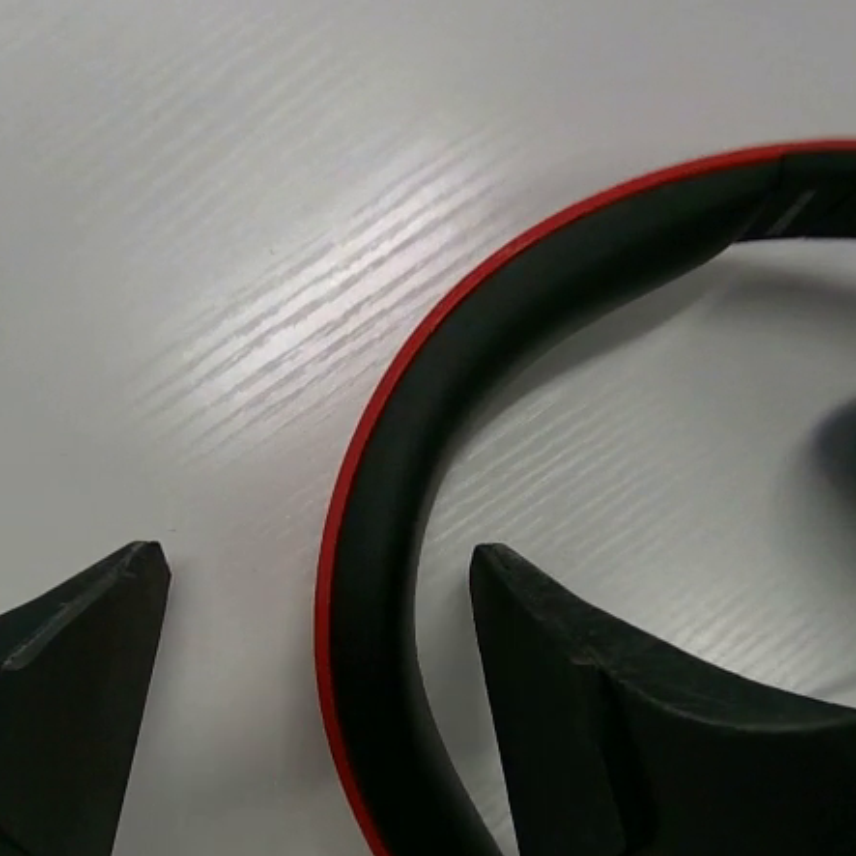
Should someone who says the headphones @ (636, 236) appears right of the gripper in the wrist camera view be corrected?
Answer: no
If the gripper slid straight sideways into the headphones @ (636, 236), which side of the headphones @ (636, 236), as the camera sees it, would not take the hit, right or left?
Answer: right
